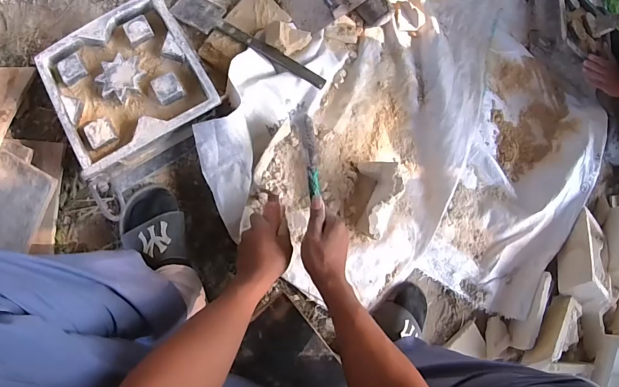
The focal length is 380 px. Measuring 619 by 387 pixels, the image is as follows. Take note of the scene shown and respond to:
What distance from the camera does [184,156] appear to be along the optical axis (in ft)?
2.10

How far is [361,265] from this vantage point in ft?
2.27

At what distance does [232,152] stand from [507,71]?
70.2 cm

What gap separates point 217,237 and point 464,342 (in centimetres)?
57.3

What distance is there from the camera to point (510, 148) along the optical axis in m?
0.80

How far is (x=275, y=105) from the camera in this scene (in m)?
0.66

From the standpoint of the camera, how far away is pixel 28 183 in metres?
0.51

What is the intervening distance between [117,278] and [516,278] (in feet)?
2.75

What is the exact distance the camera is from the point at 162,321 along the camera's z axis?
1.536 feet

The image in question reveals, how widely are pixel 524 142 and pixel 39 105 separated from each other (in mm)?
1068

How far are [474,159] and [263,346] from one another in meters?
0.57

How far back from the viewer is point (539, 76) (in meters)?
0.86

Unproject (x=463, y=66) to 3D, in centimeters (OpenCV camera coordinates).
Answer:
(35.1, -27.5, 76.8)

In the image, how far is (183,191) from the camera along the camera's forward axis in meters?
0.65

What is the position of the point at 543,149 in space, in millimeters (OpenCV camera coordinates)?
(601, -108, 833)

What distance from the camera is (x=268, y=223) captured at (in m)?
0.59

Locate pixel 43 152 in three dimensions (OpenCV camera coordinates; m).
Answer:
(-0.468, -0.078, 0.561)

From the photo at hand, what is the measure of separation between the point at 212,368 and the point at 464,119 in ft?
2.16
